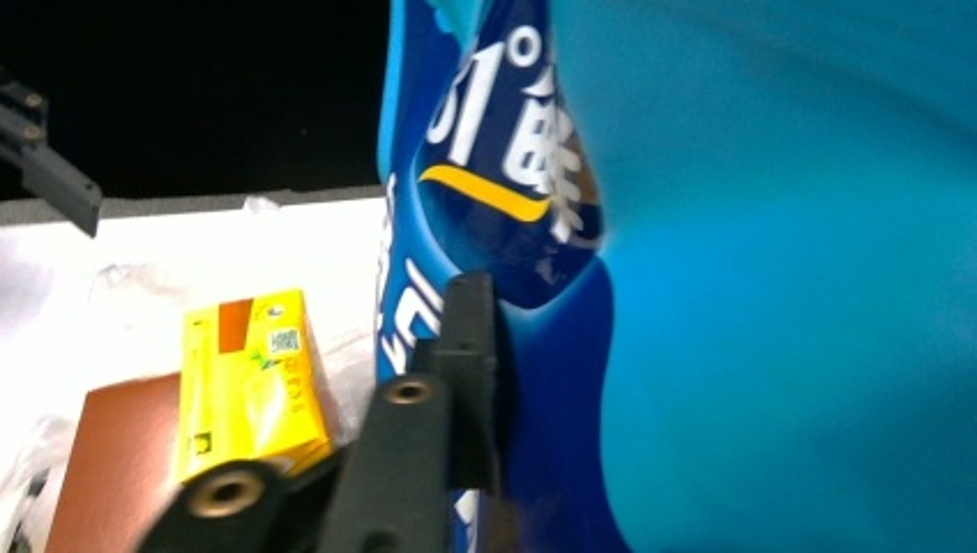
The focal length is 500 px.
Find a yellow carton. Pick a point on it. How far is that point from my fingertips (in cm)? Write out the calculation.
Where the fingertips would meet: at (527, 306), depth: about 11.2 cm
Yellow carton: at (252, 418), depth: about 14.8 cm
Ahead = object depth - fingertip depth = 14.8 - 11.2 = 3.6 cm
Right of the fingertips: about -7.9 cm
Down from the fingertips: about 3.5 cm
Distance = sqrt(ahead^2 + right^2 + down^2) = sqrt(3.6^2 + (-7.9)^2 + 3.5^2) = 9.4 cm
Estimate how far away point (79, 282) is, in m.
0.313
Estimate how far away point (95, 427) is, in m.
0.197
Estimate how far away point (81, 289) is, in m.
0.310
